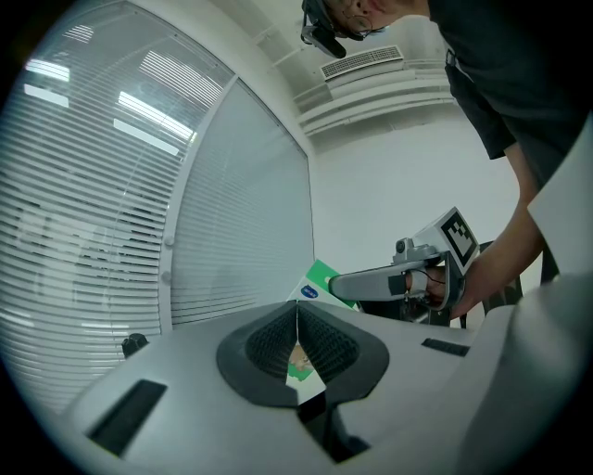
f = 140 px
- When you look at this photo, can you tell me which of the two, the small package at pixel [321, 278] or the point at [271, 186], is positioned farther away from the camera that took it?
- the point at [271, 186]
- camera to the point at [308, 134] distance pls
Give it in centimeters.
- 147 centimeters
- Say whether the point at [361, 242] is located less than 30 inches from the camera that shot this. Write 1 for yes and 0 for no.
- 0
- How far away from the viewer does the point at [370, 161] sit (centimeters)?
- 125 centimeters
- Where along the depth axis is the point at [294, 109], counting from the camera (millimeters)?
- 1381 millimeters
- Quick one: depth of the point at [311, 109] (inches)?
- 52 inches
